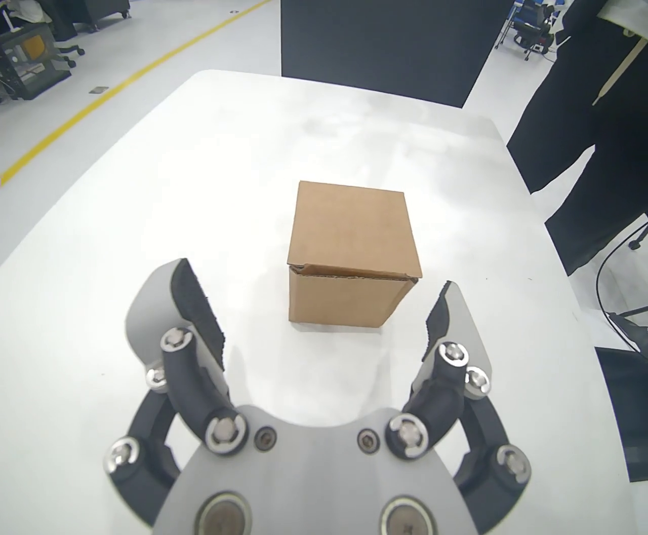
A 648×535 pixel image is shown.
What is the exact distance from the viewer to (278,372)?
189 millimetres

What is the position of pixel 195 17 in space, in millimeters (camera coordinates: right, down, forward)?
(-1549, -3235, 2821)

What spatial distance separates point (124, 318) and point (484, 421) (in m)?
0.255

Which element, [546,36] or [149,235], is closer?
[149,235]

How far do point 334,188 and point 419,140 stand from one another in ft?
0.967

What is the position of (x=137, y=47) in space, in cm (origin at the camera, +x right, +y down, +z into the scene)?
(-177.5, -221.1, 217.6)

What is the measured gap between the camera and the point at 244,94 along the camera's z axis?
1.370 feet

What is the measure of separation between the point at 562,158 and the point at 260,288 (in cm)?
80.8

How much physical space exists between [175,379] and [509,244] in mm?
348

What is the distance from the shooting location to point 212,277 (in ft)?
0.753

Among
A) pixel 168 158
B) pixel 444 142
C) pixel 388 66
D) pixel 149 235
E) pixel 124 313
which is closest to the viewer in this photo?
pixel 124 313

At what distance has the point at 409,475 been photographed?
0.053 metres

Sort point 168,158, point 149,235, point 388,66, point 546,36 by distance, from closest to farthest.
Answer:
point 149,235 < point 168,158 < point 388,66 < point 546,36

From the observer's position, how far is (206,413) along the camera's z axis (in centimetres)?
6.5

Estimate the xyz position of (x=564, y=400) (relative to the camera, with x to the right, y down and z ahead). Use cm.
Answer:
(20.9, 11.0, 18.4)

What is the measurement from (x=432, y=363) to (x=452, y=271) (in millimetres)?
201

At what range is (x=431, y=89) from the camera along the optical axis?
86.9cm

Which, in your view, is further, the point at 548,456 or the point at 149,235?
the point at 149,235

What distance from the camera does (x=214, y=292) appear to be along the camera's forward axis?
0.222 m

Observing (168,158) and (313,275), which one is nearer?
(313,275)

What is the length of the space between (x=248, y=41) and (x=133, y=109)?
1.676 metres

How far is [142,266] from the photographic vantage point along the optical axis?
230 mm

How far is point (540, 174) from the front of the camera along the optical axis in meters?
0.614
